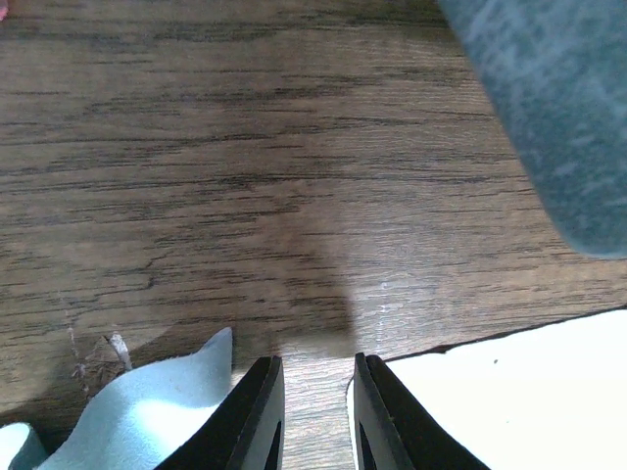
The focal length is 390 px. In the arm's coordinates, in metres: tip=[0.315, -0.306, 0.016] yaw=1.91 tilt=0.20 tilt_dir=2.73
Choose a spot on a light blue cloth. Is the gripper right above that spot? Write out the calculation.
Light blue cloth: pixel (149, 411)
Spot straight below the gripper: (315, 359)
Offset right in the image ≈ -0.042 m
Offset up in the image ≈ -0.006 m
Image right, in the arm's axes = (cos(yaw), sin(yaw)) = (cos(1.91), sin(1.91)) = (-0.333, 0.943)
Image up, in the arm's axes = (-sin(yaw), cos(yaw)) = (-0.943, -0.333)
Move = offset right × image right + offset up × image up = -0.042 × (-0.333, 0.943) + (-0.006) × (-0.943, -0.333) = (0.020, -0.038) m
Target = tip + move = (0.315, -0.306) + (0.020, -0.038) = (0.335, -0.344) m
Length of the move = √(0.020² + (-0.038)²) = 0.043 m
Lined up (within 0.02 m)? 0.043 ≥ 0.02, so no
